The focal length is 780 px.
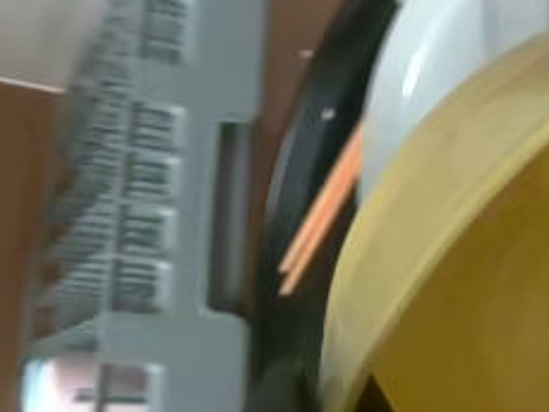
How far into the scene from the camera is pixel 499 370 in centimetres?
13.0

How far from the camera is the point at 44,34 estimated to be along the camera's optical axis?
3.408ft

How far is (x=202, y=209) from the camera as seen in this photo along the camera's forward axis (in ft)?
1.920

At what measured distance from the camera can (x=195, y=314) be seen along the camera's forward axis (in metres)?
0.566

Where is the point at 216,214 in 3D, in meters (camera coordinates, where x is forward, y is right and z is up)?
(0.594, -0.042, -0.005)

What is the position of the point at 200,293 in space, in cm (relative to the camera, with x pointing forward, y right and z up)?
(57.0, -5.2, -6.1)

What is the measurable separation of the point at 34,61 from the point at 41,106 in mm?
112

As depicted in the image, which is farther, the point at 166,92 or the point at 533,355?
the point at 166,92

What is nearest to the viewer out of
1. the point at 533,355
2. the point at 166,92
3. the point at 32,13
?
the point at 533,355

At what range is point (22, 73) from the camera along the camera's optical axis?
1.175 m

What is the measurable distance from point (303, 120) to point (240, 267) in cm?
14.9

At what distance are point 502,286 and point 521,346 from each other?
0.50 inches

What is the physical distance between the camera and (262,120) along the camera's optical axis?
61.0 centimetres

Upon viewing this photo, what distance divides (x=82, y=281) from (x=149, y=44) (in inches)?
9.95

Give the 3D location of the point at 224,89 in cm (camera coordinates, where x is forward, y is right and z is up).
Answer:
(61.2, -3.9, 9.3)

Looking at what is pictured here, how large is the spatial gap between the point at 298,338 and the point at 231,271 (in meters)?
0.117

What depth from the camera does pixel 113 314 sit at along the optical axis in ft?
1.799

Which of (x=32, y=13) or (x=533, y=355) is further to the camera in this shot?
(x=32, y=13)

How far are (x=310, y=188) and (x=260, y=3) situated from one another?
21.3cm

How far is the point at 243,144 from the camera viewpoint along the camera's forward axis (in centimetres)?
61.8

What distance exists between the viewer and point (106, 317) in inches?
21.56

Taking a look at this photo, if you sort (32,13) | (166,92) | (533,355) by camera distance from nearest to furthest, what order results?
(533,355)
(166,92)
(32,13)
